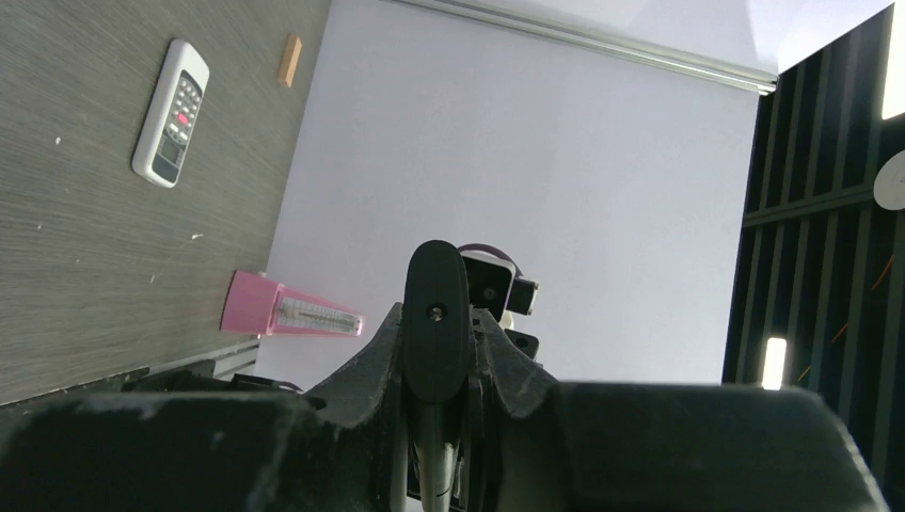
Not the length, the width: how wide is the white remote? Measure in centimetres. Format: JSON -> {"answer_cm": 4.7}
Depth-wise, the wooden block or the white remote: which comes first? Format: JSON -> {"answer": "white remote"}
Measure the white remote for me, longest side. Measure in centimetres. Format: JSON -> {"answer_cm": 13.4}
